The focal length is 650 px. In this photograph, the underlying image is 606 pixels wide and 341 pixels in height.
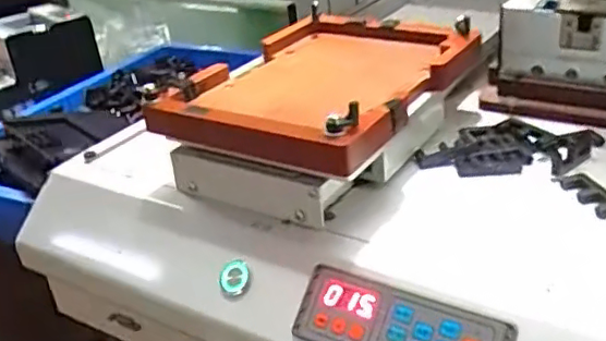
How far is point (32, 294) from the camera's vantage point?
1230mm

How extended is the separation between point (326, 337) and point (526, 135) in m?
0.206

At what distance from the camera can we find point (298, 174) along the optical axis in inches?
15.44

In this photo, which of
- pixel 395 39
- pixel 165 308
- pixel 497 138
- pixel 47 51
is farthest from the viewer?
pixel 47 51

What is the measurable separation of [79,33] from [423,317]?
0.899 m

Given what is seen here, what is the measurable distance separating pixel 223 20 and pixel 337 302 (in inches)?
57.36

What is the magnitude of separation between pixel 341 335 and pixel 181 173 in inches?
6.45

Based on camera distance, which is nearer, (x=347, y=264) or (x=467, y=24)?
(x=347, y=264)

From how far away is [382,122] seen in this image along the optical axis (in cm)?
38.7

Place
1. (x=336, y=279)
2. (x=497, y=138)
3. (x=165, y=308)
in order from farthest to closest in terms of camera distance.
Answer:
(x=497, y=138)
(x=165, y=308)
(x=336, y=279)

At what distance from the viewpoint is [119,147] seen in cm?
51.8

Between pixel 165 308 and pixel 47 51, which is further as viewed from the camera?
pixel 47 51

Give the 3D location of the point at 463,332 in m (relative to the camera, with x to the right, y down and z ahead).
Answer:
(0.081, 0.081, 0.324)

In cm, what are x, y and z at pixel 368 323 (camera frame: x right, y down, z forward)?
(3.5, 8.2, 34.8)

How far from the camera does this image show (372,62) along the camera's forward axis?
0.526m

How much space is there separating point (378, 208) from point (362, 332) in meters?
0.091

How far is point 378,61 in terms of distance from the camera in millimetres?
523

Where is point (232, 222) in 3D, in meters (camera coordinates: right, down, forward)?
(-0.045, 0.034, 0.419)

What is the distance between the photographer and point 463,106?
529 mm

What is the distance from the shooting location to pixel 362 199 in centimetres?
42.6

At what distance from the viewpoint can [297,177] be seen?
0.394m

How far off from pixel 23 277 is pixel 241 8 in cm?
83.7

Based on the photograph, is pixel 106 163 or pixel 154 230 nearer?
pixel 154 230
